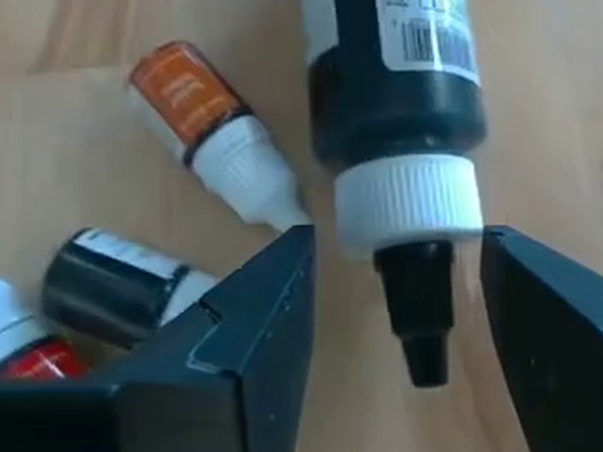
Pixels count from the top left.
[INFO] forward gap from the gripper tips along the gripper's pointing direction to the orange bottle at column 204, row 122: 0.7in
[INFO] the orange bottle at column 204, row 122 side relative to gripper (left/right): left
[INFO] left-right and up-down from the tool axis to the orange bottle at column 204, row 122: 1.6in left and 0.8in up
